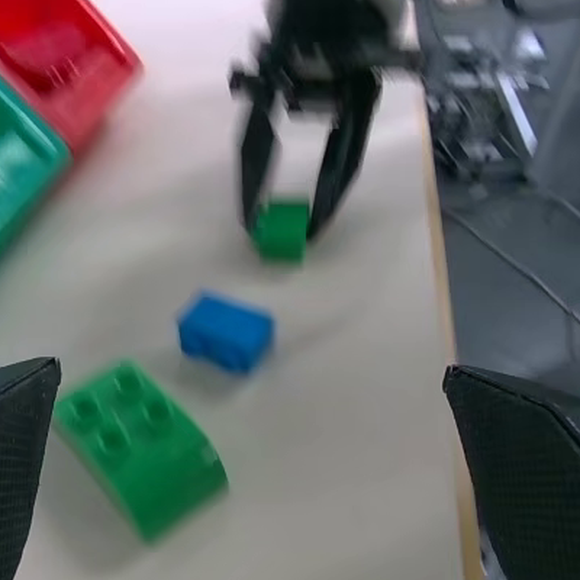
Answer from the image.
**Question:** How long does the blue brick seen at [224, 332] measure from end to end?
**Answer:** ~3.6 cm.

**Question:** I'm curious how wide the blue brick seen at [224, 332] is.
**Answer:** ~2.5 cm.

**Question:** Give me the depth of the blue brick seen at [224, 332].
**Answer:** ~21.1 cm.

